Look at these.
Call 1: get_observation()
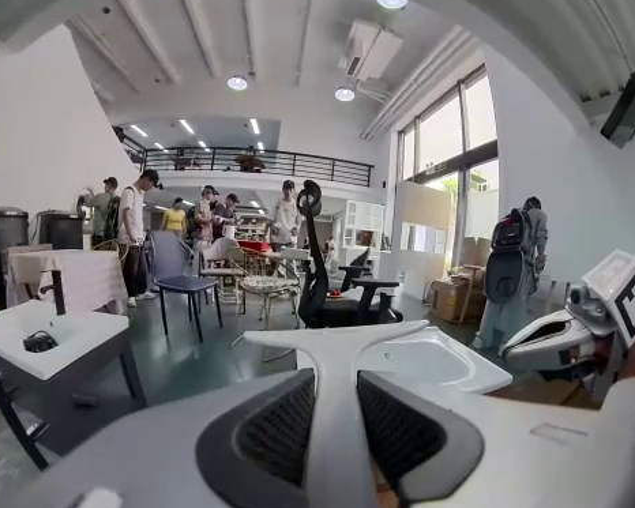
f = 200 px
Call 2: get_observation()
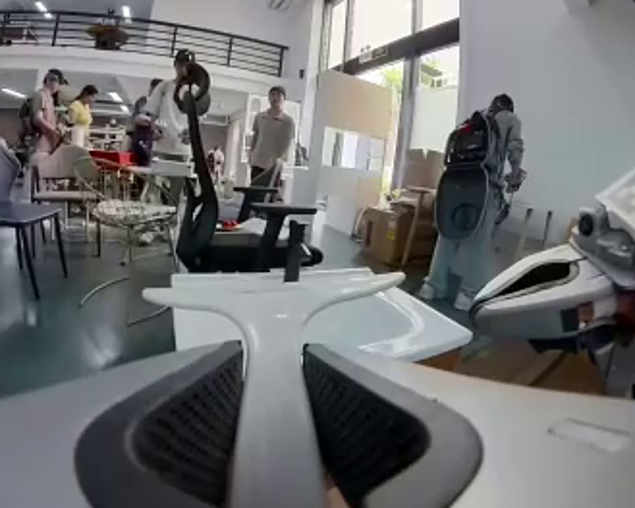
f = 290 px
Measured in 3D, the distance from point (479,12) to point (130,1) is twenty-two feet.
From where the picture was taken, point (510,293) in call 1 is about four feet away.
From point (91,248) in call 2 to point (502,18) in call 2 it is fourteen feet.
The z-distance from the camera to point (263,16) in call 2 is seventeen feet.
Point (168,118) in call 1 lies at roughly seventeen feet from the camera.
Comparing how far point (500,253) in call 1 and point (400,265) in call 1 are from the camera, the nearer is point (500,253) in call 1.
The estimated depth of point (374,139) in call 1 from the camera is twenty-one feet.
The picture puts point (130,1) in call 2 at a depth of thirteen feet.
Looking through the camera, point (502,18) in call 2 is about seven feet away.
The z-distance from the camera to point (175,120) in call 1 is eighteen feet.
